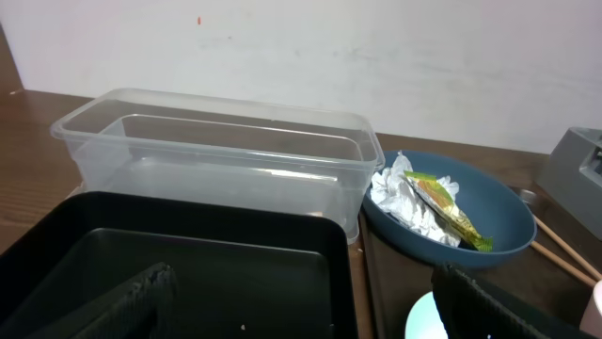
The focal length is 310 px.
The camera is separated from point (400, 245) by 328 mm.
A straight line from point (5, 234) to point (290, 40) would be 465 mm long.
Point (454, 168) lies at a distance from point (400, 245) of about 179 mm.
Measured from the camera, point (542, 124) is 609 mm away.
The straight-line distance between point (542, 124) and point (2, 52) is 1035 mm.
